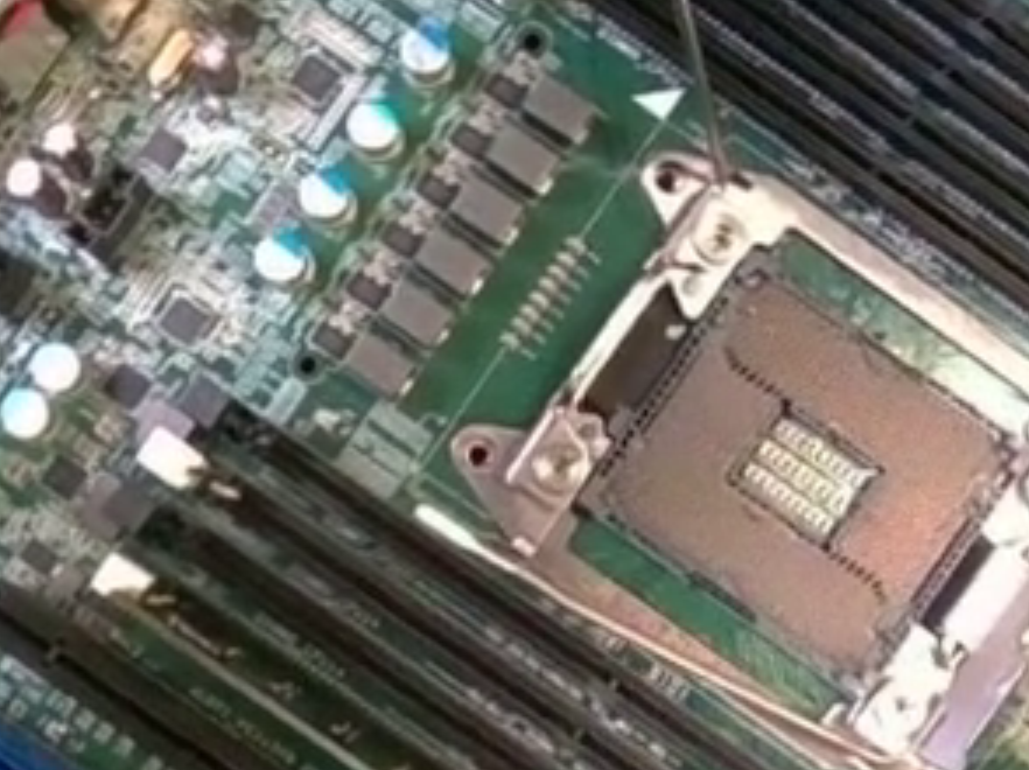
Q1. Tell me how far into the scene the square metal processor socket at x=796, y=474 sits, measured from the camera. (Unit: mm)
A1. 233 mm

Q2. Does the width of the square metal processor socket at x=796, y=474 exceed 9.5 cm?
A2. no

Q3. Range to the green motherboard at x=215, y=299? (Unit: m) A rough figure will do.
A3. 0.23 m

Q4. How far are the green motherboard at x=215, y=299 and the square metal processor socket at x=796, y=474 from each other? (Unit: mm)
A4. 103 mm

